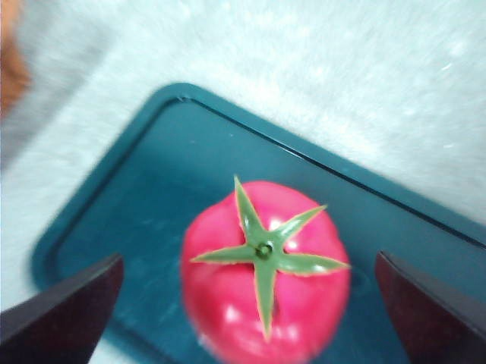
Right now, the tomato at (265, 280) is 10 mm from the gripper tips.
